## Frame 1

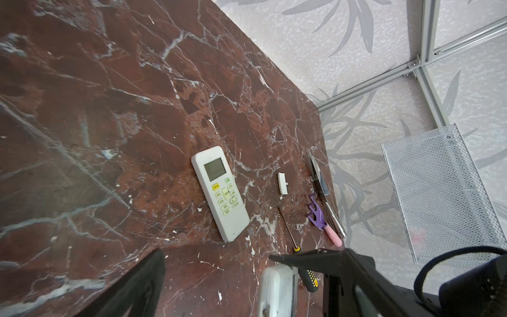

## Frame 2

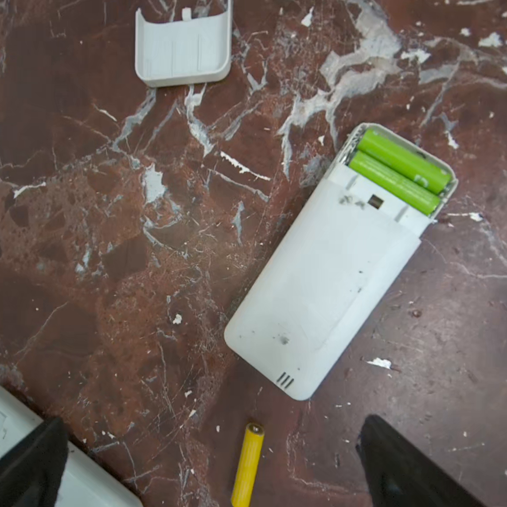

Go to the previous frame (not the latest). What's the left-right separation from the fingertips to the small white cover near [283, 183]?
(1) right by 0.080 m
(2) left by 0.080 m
1
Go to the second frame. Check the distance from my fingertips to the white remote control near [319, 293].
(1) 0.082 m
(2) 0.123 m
1
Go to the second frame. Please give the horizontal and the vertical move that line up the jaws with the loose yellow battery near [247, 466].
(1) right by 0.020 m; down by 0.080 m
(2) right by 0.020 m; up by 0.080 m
1
